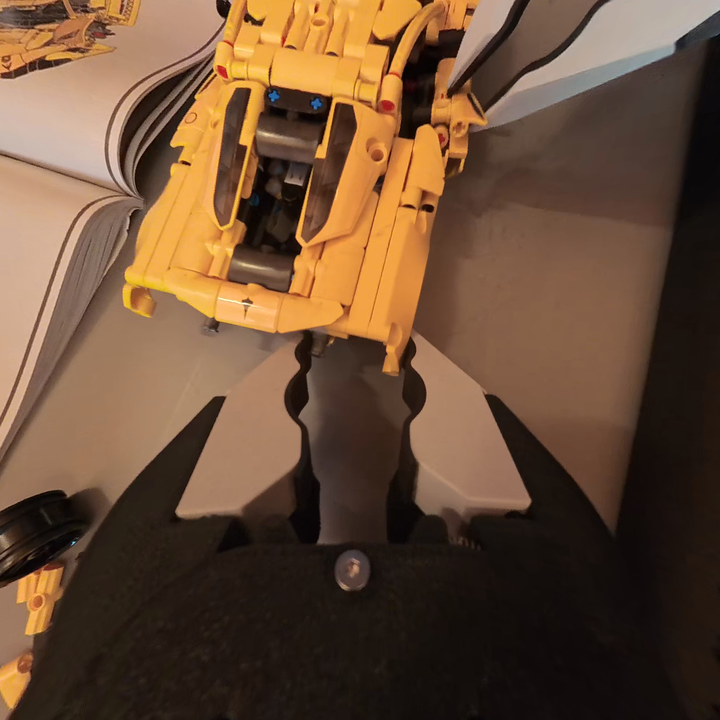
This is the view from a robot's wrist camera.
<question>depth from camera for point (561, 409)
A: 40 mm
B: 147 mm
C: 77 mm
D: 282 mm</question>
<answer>B</answer>
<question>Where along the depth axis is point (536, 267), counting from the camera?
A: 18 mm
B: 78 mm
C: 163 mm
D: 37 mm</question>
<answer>C</answer>
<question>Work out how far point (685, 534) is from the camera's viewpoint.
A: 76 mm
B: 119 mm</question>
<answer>B</answer>
